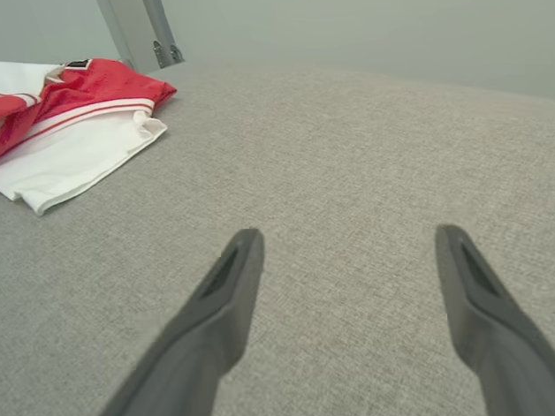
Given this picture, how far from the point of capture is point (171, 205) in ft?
0.99

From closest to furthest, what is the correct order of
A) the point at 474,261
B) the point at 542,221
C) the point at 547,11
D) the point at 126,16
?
the point at 474,261 → the point at 542,221 → the point at 547,11 → the point at 126,16

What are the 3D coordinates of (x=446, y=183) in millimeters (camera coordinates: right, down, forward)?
(102, -15, 255)

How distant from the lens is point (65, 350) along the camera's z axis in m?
0.23

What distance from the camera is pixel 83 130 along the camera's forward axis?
0.40 metres

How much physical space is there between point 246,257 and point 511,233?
17.0 cm

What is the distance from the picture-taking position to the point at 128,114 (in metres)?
0.42

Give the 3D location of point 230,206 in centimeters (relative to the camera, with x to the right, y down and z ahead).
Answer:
(-2.9, -0.1, 28.4)

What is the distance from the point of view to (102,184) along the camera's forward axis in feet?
1.13

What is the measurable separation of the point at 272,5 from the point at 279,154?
2.121ft

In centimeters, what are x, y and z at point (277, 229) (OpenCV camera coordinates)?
(0.0, 1.2, 25.6)

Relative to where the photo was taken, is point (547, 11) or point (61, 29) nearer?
point (547, 11)

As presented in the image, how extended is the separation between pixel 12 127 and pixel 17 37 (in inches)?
26.13

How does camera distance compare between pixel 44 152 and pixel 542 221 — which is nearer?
pixel 542 221

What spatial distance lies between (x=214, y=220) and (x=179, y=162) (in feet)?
0.29

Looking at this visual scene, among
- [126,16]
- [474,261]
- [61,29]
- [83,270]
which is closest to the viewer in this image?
[474,261]

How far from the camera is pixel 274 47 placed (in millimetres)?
915

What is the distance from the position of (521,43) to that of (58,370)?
2.187 feet

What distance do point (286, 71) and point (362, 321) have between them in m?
0.36

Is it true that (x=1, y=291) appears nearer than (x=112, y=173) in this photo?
Yes

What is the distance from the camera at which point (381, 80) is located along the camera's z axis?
1.402ft

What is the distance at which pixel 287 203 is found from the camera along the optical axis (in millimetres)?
273

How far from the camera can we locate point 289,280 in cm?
22.2
